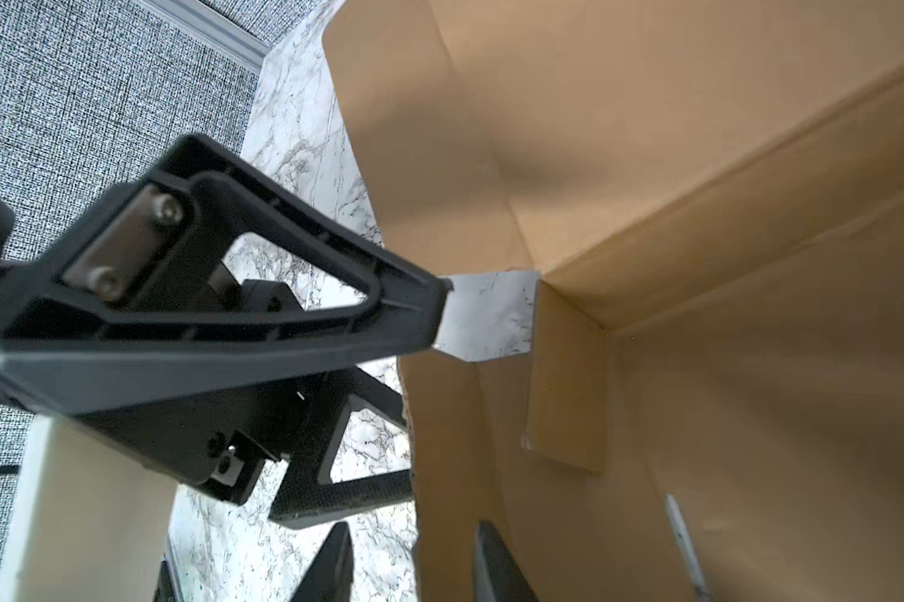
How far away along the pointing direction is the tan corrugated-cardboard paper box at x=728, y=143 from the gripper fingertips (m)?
0.035
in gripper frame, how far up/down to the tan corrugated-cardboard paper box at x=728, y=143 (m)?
up 0.079
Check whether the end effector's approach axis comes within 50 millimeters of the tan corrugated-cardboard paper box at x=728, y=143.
no
